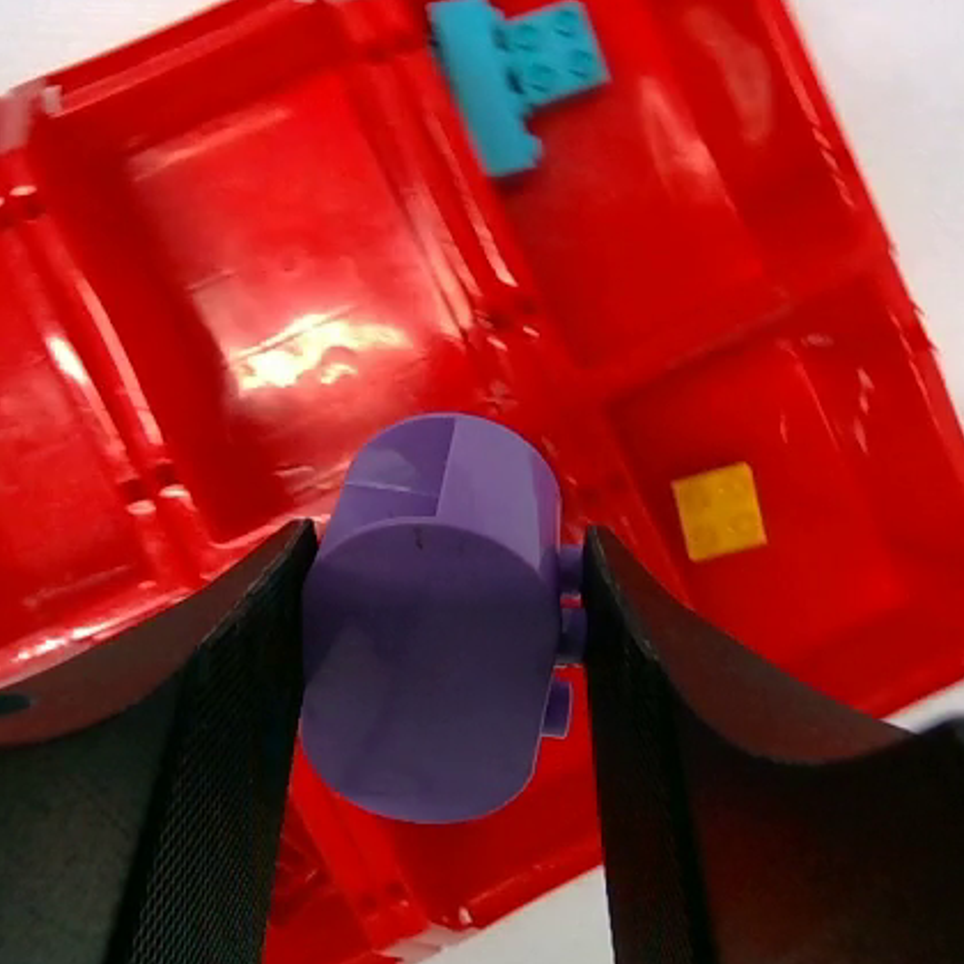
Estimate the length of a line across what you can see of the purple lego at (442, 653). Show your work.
True size ≈ 6.5 cm
Edges: (440, 823), (447, 414)
Size in the image = √((447 − 440)² + (823 − 414)²) = 409 px
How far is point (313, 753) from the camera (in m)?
0.140
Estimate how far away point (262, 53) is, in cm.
31.2
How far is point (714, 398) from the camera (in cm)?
36.2
